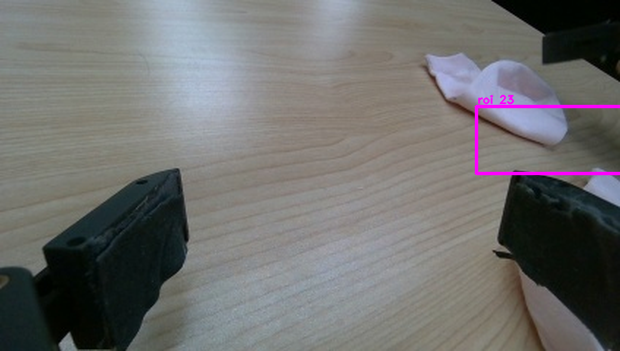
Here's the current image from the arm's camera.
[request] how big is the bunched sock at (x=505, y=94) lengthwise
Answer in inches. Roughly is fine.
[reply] 5 inches
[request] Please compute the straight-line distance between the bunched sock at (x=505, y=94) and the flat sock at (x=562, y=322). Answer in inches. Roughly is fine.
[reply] 8 inches
